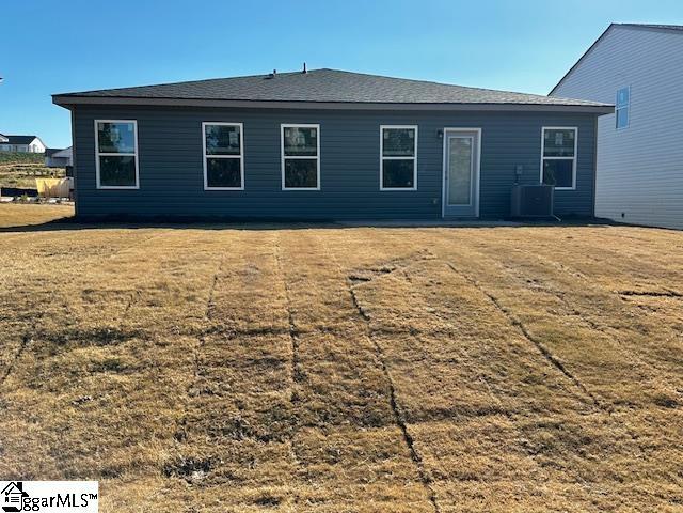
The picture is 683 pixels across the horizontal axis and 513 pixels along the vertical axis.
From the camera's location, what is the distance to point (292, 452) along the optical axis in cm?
323

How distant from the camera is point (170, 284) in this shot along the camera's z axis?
5406 millimetres

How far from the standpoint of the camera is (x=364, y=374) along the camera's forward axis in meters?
3.93

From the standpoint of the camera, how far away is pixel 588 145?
1359cm

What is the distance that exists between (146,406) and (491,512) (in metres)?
2.23

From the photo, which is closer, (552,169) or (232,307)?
(232,307)

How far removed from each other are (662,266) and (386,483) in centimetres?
511

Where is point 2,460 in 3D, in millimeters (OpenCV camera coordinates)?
(-1959, 1176, 3201)

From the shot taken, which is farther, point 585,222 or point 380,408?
point 585,222

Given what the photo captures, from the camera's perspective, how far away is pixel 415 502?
2.81 metres

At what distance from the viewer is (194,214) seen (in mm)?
12508

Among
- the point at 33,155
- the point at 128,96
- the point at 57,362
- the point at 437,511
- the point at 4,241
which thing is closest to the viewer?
the point at 437,511

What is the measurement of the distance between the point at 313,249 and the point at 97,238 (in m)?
3.41

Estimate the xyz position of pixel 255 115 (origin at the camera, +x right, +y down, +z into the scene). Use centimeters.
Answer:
(-193, -315, 1241)

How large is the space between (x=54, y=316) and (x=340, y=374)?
8.46 ft

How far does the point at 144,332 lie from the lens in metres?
4.48

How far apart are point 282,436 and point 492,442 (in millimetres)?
1255

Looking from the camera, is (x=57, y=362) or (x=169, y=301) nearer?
(x=57, y=362)

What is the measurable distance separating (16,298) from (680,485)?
527 cm

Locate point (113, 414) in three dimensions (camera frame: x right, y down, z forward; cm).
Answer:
(-147, 102, 358)

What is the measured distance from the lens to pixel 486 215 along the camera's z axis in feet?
44.1

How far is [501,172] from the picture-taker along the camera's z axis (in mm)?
13344

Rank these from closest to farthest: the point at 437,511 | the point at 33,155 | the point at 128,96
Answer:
the point at 437,511, the point at 128,96, the point at 33,155
